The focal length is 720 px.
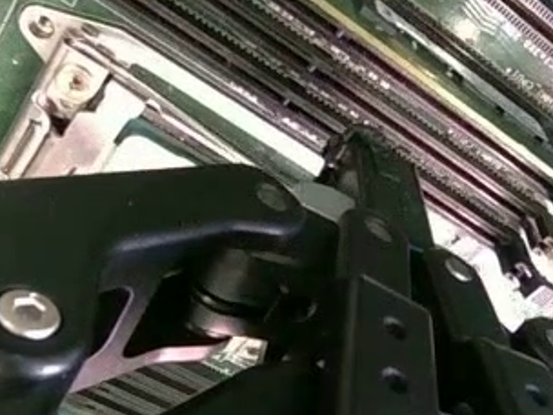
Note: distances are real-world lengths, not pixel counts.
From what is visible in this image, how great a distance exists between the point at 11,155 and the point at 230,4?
6.6 centimetres

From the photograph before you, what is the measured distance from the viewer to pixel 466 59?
0.520 ft

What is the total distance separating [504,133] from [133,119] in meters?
0.084

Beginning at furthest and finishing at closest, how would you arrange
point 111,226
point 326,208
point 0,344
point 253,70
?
point 253,70, point 326,208, point 111,226, point 0,344

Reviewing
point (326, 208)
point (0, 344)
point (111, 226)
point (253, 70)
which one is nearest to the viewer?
point (0, 344)

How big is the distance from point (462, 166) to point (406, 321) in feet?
0.299

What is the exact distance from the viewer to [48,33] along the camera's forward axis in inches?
6.59

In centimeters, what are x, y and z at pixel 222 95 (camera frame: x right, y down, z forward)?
(-1.2, -2.6, 17.2)

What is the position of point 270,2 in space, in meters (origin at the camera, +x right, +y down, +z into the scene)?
(-0.001, -0.044, 0.158)

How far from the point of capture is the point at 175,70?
6.66 inches

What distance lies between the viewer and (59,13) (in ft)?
0.536

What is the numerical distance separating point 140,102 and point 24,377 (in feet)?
0.345

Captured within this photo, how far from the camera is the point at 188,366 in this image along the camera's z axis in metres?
0.228

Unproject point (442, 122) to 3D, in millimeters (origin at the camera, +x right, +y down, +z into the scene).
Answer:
(40, -20, 170)

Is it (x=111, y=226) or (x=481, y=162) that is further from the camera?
(x=481, y=162)

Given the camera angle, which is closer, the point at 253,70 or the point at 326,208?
the point at 326,208

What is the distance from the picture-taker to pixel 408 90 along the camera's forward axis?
0.166 m

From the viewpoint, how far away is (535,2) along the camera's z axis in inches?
5.77

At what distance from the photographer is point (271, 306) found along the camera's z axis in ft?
0.375

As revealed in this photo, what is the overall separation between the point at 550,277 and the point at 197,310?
0.340 ft

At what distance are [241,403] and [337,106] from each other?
0.349ft

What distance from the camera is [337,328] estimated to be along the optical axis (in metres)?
0.092

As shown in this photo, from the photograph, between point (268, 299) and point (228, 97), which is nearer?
point (268, 299)
